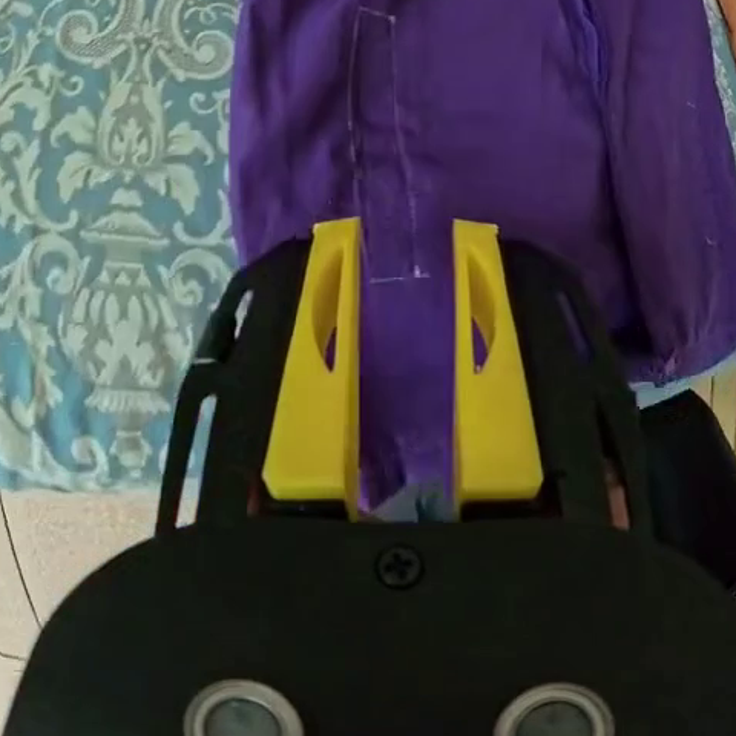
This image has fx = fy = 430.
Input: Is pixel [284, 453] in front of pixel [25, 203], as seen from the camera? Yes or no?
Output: Yes
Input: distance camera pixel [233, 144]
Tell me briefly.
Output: Pixel [233, 144] sits about 0.182 metres away.
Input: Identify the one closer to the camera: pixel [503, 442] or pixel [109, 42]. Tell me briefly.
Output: The closer one is pixel [503, 442].
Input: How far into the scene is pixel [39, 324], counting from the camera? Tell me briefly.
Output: 0.169 metres from the camera.
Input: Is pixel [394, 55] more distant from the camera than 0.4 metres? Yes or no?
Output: No
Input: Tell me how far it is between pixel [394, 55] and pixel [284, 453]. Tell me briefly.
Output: Just about 0.229 metres.
